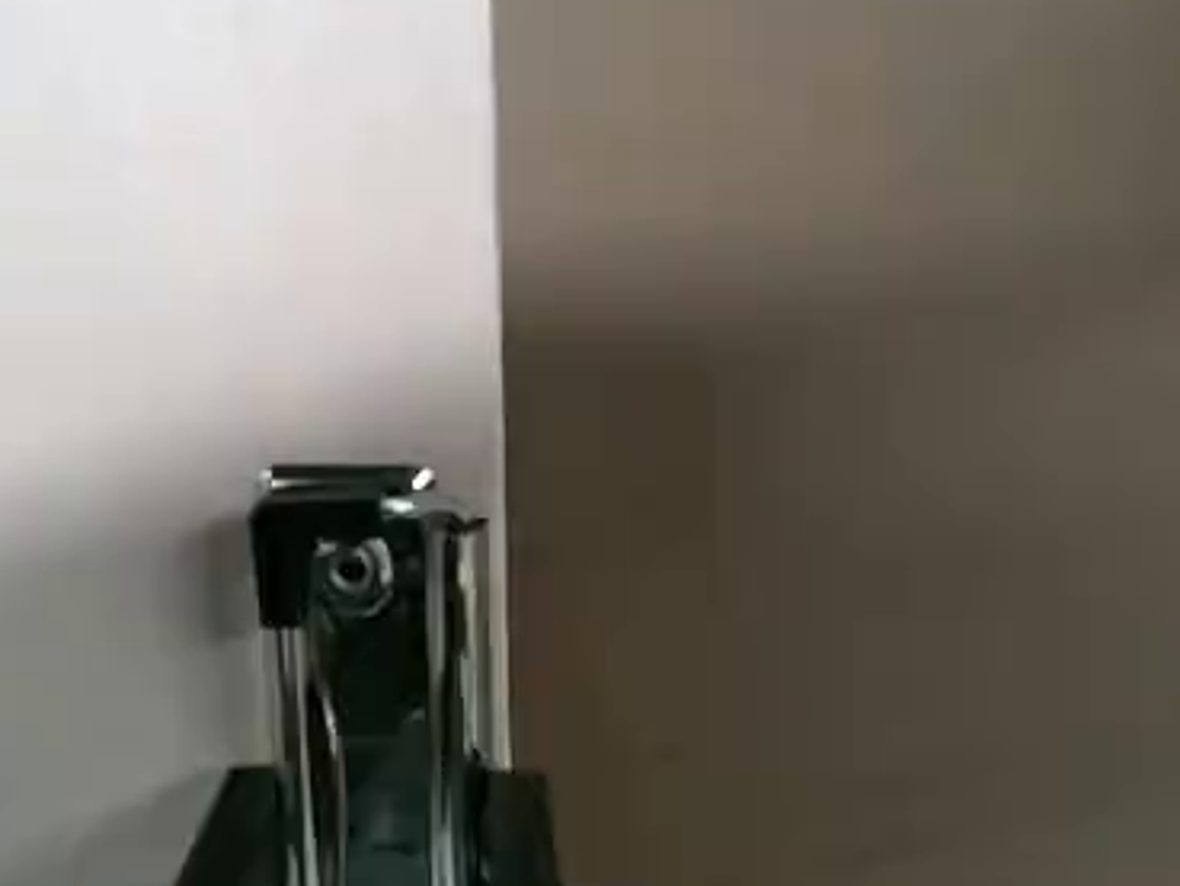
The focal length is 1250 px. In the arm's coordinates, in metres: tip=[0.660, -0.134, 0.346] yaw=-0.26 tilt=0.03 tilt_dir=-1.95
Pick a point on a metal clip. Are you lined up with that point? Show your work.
Metal clip: at (369, 772)
Spot straight below the gripper: (390, 835)
Offset right in the image ~ -0.003 m
Offset up in the image ~ 0.010 m
Image right, in the arm's axes = (cos(yaw), sin(yaw)) = (cos(-0.26), sin(-0.26)) = (0.966, -0.257)
Image up, in the arm's axes = (-sin(yaw), cos(yaw)) = (0.257, 0.966)
Move = offset right * image right + offset up * image up = -0.003 * (0.966, -0.257) + 0.010 * (0.257, 0.966) = (0.000, 0.010) m
Target = tip + move = (0.660, -0.134) + (0.000, 0.010) = (0.660, -0.124) m
Distance to move = sqrt(0.000**2 + 0.010**2) = 0.010 m
Lined up (within 0.02 m)? 0.010 < 0.02, so yes
